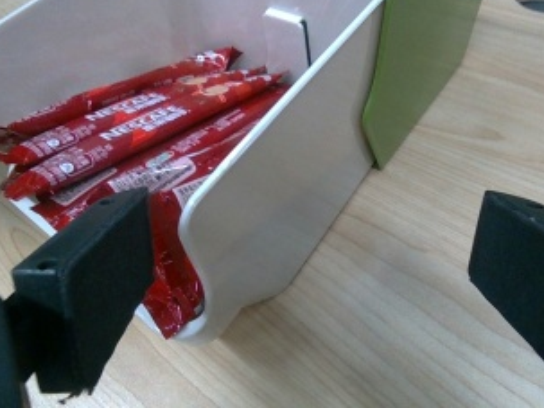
Which one's further back, the white box at (105, 27) or the red stick packet at (54, 141)?
The white box

I want to know how far the red snack stick at (112, 144) is from the camera. I need it in centimeters.
Approximately 16.1 cm

Estimate the physical length of the red snack stick at (112, 144) from the picture. I need it in centimeters.
Approximately 12.6 cm

